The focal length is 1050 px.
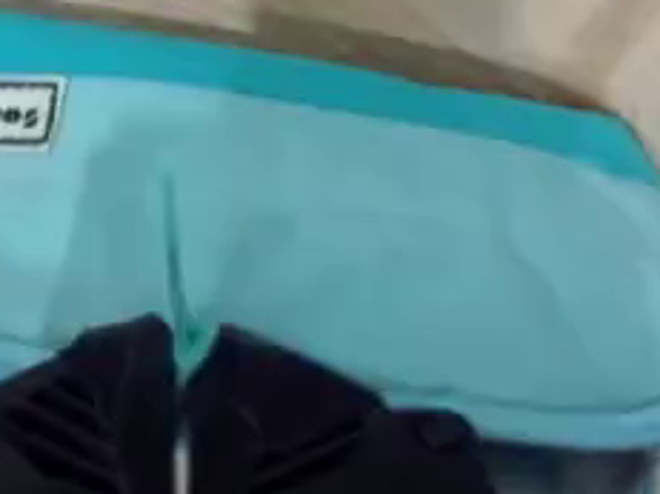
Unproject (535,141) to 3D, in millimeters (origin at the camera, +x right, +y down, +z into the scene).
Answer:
(49, -26, 265)

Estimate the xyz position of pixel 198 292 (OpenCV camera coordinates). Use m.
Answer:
(-0.027, 0.009, 0.214)

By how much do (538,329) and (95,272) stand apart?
93 millimetres

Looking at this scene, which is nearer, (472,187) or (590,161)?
(472,187)

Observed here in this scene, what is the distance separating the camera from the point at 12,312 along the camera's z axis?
8.30 inches

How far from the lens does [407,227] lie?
0.229m

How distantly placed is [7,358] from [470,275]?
0.322 feet

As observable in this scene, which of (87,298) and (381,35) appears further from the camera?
(381,35)

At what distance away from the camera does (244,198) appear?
22.5 cm

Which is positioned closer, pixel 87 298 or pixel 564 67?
pixel 87 298

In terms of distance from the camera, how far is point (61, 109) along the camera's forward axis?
0.778 feet

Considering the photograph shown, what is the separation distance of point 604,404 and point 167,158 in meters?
0.105

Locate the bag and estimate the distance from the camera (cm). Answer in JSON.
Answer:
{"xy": [395, 264], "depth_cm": 22.5}

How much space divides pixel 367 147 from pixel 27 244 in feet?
0.257

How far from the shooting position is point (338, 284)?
0.221m

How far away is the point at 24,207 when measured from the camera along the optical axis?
0.221 meters

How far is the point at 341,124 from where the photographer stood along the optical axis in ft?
0.791

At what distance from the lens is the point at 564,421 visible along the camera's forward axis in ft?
0.727
